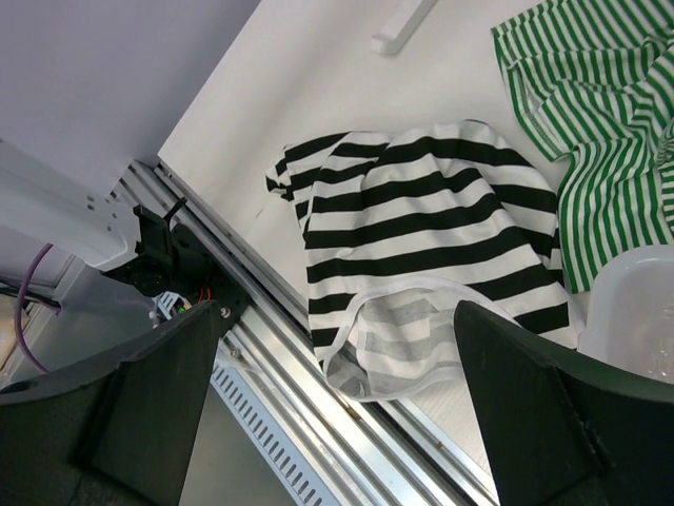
[request] From this vantage point, how far off is the surface at (11, 310)?
[reply] 76.1 centimeters.
[request] What's the camera depth reading for the surface at (297, 290)?
[reply] 50.8 centimeters.
[request] If I'm looking through this camera, how far away is the surface at (123, 326)?
[reply] 64.4 centimeters.
